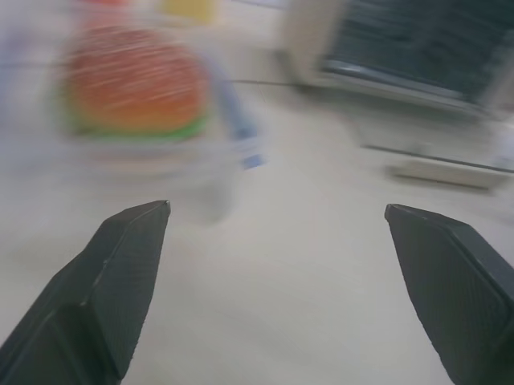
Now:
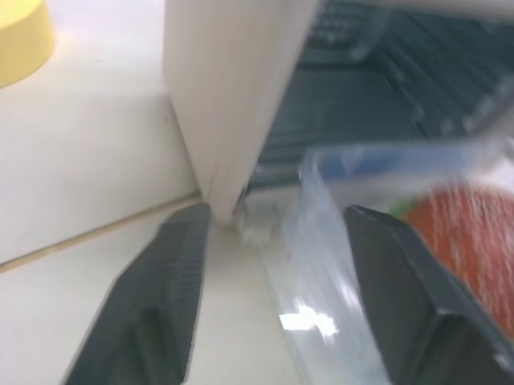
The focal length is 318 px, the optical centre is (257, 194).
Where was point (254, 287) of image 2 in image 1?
[343, 118]
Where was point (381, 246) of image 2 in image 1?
on the gripper
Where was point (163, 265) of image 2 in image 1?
on the gripper
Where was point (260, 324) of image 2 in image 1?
[345, 131]
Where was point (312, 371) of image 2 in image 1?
[376, 155]
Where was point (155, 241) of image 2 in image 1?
on the gripper
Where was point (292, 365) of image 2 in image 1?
[364, 149]
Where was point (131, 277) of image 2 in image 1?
on the gripper
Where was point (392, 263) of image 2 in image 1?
on the gripper
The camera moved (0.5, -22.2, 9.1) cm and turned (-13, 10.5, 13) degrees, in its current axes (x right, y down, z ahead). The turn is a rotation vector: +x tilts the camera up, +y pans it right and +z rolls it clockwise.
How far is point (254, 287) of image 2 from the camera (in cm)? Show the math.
Same point in image 1: (343, 118)
Lens distortion: small
With the camera's turn undone = (343, 118) rotated by (13, -10.5, -13) degrees = (259, 27)
Disparity in y = 27 - 287 = -260 px
Pixels from centre = 27 - 194 = -167 px
Depth = (focal length × move down - pixels from centre × move ahead) / disparity = (318 × (-22.2) - (-167) × 9.1) / (-260) = (-7059.6 - (-1519.7)) / (-260) = -5539.9 / (-260) = 21.3 cm
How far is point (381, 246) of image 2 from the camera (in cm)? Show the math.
Same point in image 1: it moves with the camera, so can't triangulate
Depth by eye ≈ 7.5 cm
